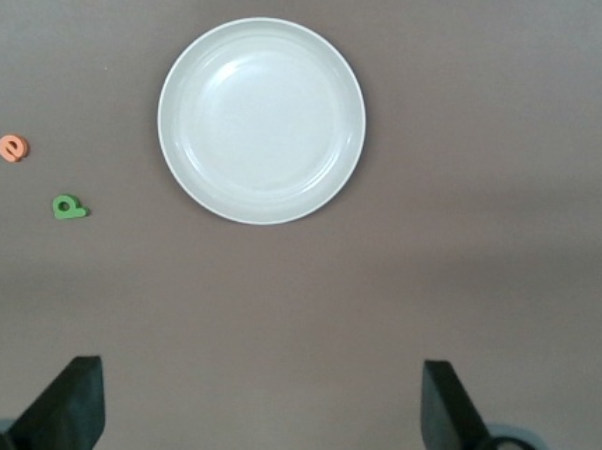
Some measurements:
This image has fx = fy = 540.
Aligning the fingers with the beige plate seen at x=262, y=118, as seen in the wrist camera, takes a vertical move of 7.3 centimeters up.
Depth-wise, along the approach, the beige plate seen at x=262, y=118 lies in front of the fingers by 38.4 centimeters.
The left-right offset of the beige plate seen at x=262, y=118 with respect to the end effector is 2.6 centimeters left.
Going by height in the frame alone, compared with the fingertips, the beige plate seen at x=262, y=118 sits higher.
